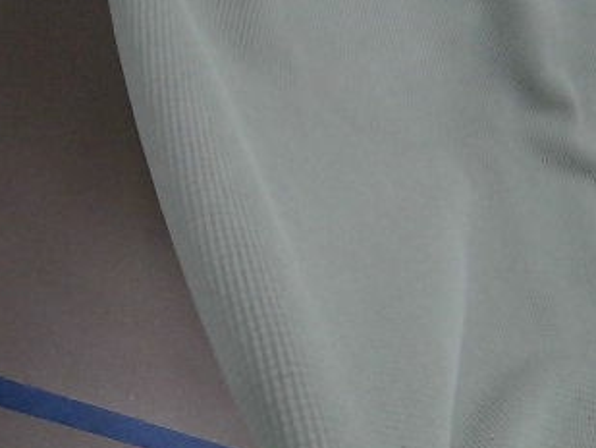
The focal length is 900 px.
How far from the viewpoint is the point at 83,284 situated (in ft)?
1.006

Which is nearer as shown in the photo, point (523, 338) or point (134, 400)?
point (134, 400)

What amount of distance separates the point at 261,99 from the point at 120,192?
0.188 feet

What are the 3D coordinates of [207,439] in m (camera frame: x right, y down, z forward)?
(-0.034, 0.081, 0.336)

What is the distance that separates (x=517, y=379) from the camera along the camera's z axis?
349mm

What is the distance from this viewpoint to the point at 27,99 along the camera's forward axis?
290mm

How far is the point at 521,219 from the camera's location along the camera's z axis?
36.9cm

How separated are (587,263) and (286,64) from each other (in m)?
0.163

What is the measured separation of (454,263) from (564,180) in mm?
78

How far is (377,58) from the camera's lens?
0.337 meters

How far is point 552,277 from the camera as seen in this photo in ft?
1.224

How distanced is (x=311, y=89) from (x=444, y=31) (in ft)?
0.216

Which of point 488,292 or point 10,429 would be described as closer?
point 10,429

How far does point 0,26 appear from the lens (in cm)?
28.4

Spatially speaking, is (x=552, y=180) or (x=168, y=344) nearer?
(x=168, y=344)

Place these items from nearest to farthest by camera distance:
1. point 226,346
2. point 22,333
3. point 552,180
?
point 226,346
point 22,333
point 552,180

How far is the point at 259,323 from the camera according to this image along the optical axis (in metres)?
0.189

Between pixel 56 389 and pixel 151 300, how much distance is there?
0.044 m

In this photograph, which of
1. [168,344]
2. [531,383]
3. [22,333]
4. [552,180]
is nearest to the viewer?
[22,333]

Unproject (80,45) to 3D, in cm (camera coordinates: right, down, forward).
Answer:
(-7.0, -5.7, 29.5)

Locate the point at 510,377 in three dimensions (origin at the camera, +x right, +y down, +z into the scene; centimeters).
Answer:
(8.4, 6.0, 34.8)

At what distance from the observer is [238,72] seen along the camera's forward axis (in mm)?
306

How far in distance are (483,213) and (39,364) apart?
0.583 ft
